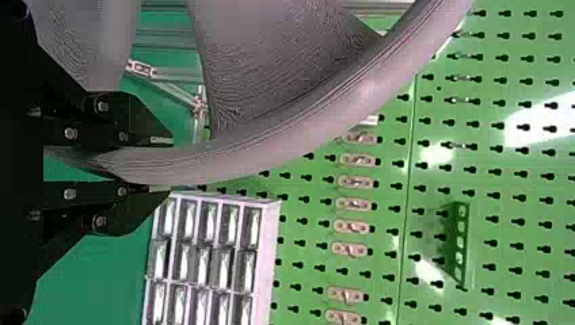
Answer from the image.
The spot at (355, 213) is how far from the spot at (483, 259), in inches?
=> 10.7 in.
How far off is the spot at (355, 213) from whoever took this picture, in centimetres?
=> 63.7 cm.
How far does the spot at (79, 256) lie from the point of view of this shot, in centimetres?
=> 40.5 cm.
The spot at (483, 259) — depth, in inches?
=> 23.4 in.
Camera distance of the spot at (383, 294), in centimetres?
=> 61.7 cm.
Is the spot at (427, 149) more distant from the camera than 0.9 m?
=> No.
